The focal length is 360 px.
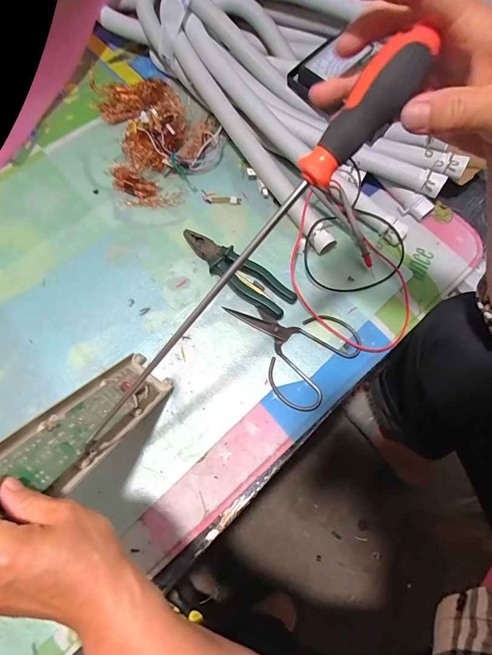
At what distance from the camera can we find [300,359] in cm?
50.0

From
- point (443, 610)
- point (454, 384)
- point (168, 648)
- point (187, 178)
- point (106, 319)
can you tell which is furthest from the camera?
point (187, 178)

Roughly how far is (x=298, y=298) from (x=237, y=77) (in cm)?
37.8

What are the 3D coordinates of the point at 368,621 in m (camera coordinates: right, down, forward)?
(0.219, 0.528, 0.638)

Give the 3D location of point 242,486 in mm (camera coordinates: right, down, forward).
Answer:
(-4, 202, 452)

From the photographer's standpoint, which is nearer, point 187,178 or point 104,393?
point 104,393

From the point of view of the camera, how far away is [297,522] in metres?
0.700

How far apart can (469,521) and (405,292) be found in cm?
34.8

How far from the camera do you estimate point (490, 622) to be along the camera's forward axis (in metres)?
0.214

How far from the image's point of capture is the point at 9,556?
21.8 cm

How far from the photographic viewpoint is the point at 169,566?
426 millimetres

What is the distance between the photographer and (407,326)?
52.9cm

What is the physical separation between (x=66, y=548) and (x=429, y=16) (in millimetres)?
381

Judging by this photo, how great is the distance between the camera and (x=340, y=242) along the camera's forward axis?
1.899 feet

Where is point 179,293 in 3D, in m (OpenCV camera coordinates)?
(-0.101, -0.052, 0.538)

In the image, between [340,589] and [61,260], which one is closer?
[61,260]

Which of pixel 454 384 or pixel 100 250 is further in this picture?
pixel 100 250

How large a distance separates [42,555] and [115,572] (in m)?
0.049

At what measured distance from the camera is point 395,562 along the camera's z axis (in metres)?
0.677

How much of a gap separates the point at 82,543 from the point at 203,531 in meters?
0.231

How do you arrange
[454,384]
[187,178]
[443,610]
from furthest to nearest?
[187,178], [454,384], [443,610]

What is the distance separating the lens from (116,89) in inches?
24.02

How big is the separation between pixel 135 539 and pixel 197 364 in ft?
0.743
